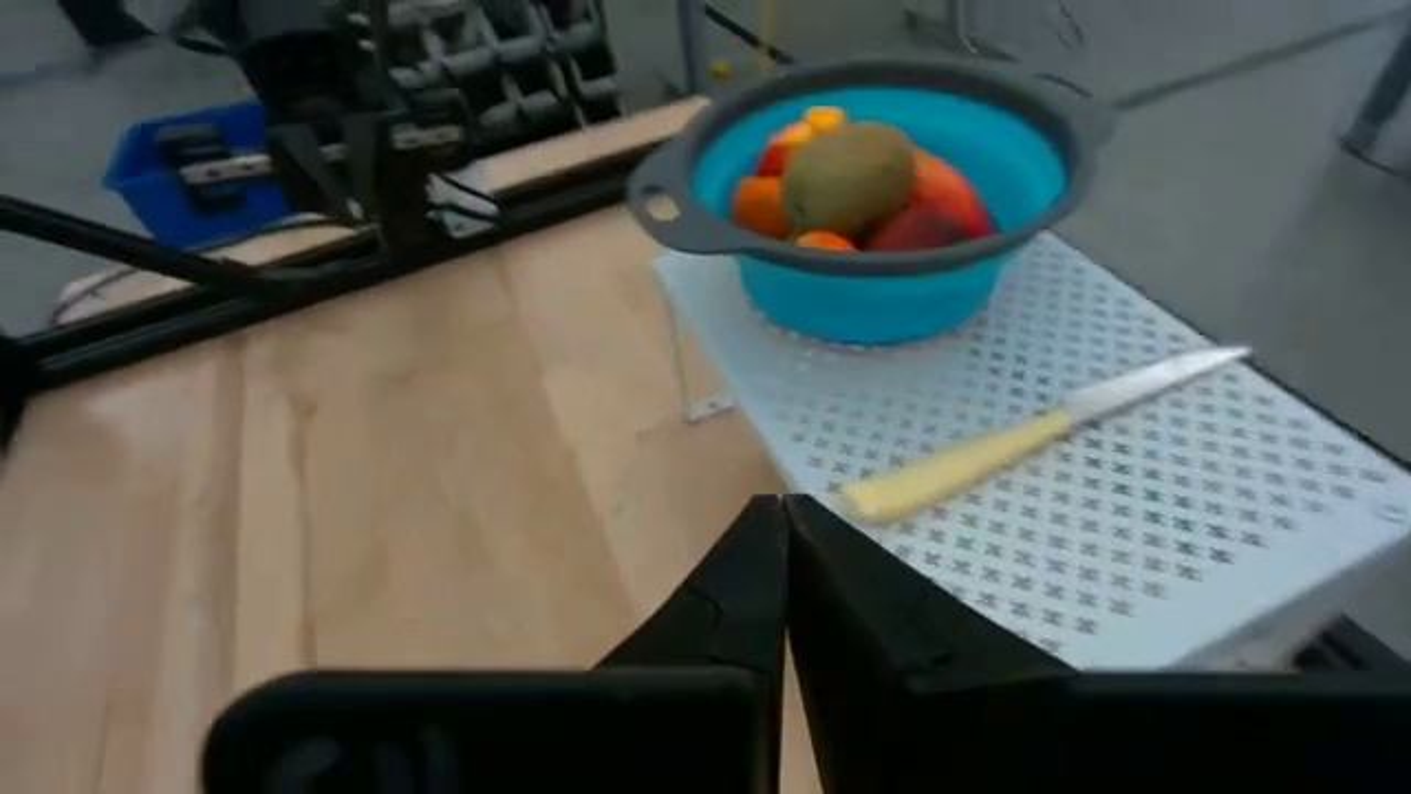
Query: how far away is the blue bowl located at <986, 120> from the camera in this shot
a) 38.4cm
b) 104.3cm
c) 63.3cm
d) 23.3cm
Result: a
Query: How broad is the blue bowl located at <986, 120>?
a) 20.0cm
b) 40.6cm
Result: a
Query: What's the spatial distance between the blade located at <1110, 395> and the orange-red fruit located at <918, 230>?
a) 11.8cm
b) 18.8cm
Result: a
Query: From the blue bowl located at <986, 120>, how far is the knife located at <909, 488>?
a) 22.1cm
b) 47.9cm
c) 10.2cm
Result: a
